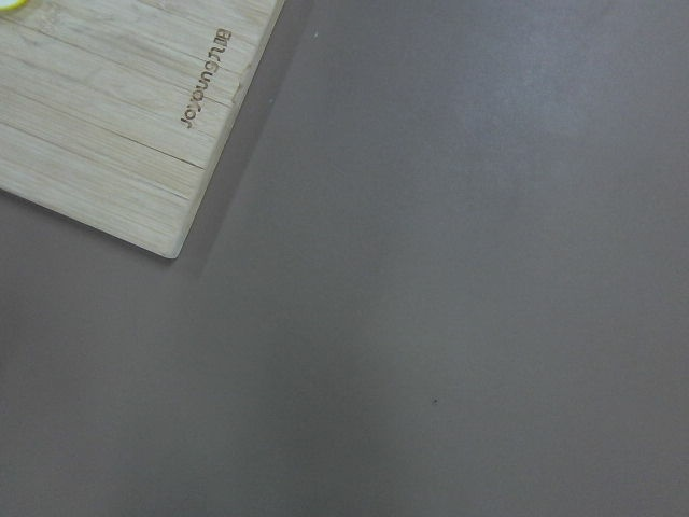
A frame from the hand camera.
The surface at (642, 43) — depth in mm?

332 mm

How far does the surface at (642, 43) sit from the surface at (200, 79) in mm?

297 mm

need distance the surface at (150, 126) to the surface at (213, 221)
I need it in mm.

75 mm

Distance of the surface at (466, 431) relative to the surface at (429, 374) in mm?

45 mm

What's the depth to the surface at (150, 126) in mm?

334 mm

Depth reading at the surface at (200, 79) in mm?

334 mm

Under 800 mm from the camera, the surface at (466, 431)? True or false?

true

